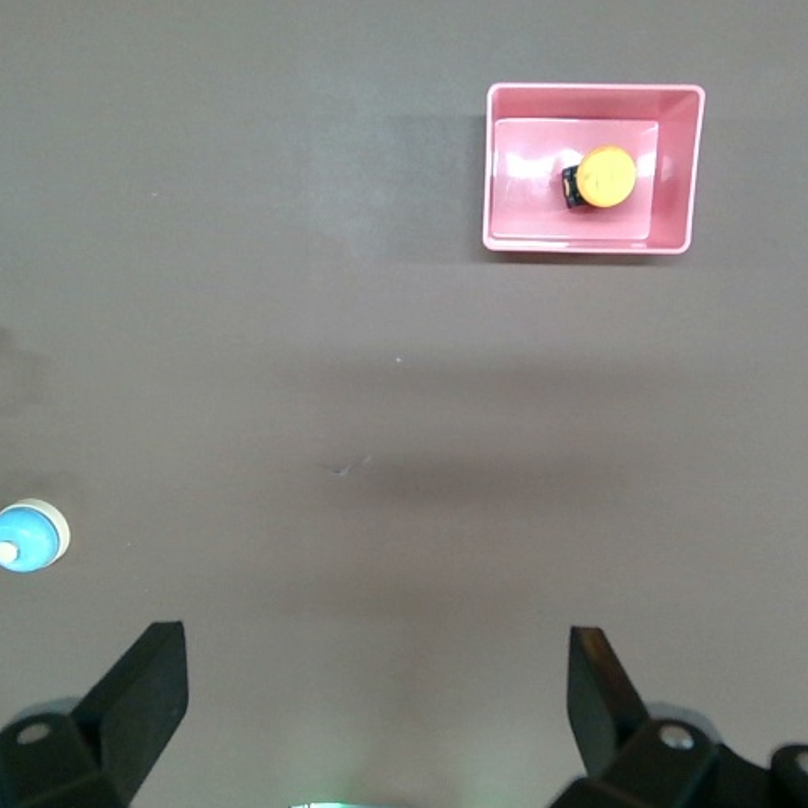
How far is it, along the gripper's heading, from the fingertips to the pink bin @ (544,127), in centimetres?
36.1 centimetres
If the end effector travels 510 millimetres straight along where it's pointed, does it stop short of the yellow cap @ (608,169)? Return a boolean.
false
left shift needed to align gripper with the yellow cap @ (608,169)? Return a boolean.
false
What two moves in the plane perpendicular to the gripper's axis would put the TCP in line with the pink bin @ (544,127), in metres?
0.104 metres right, 0.233 metres up
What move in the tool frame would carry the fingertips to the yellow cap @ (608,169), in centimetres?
13.4 centimetres right, 18.5 centimetres up, 28.7 centimetres forward
